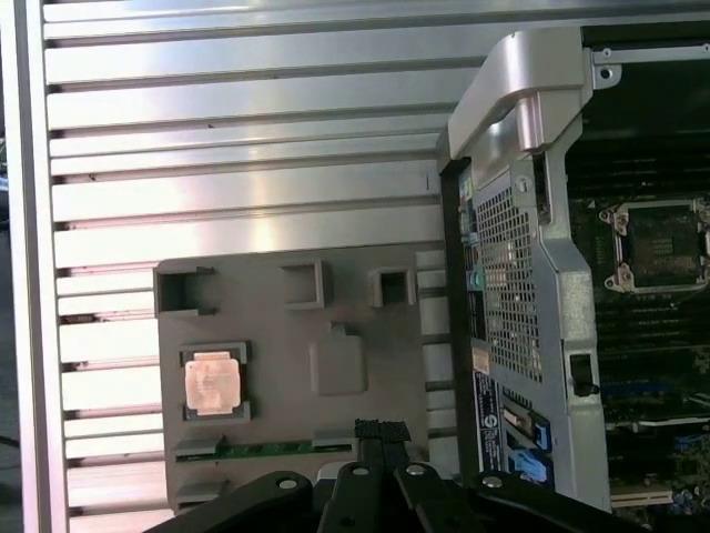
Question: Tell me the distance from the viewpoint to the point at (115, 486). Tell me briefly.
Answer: Its depth is about 14 inches.

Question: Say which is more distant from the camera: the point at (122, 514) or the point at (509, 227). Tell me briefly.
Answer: I think the point at (122, 514).

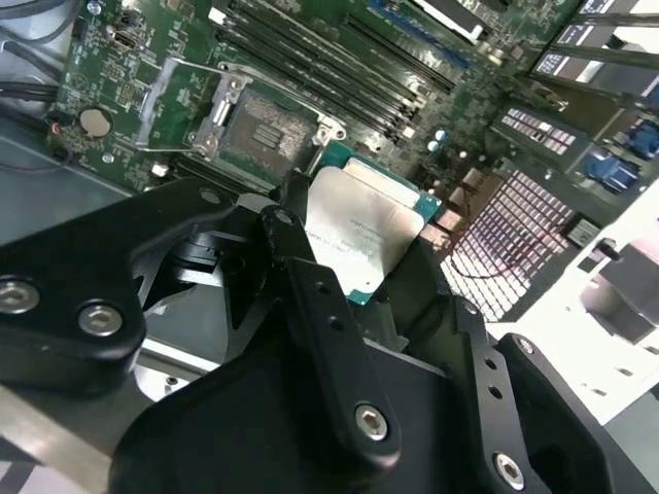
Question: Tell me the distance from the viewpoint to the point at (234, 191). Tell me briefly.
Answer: Its depth is about 13 inches.

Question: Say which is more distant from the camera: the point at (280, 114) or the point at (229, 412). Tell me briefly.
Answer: I think the point at (280, 114).

